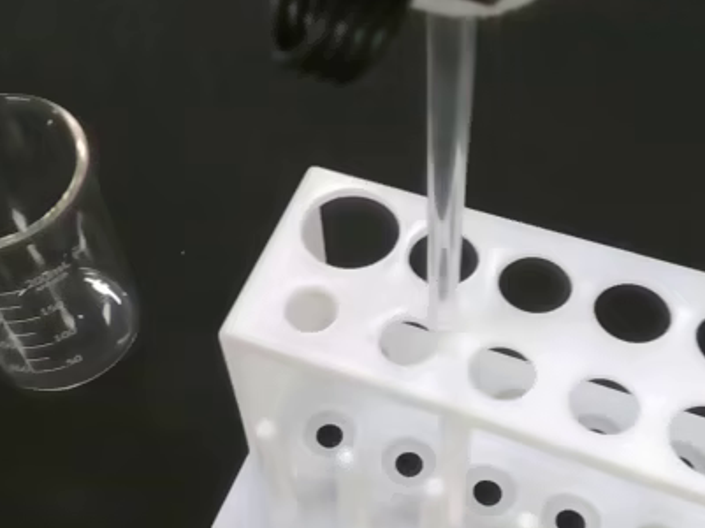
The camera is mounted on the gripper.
Depth of the surface at (684, 321) from the viewer in inches? Just the number.

12.5

What's the straight distance from the surface at (684, 321) over to the surface at (600, 491) in inches? Just the number.

3.4

Estimate how far from the lens the surface at (533, 495) is. Report lengths in inches. Just the number.

14.9

How far from the camera would you say the surface at (600, 491) is in inches? Just the number.

14.9

30 inches — is the surface at (146, 447) closer than that to the camera?

yes

If I'm looking through this camera, how far away is the surface at (486, 161) in inches? Just the number.

18.7

Find the distance between the surface at (146, 447) and the surface at (533, 495). Report lengths in inches. Just the number.

5.6

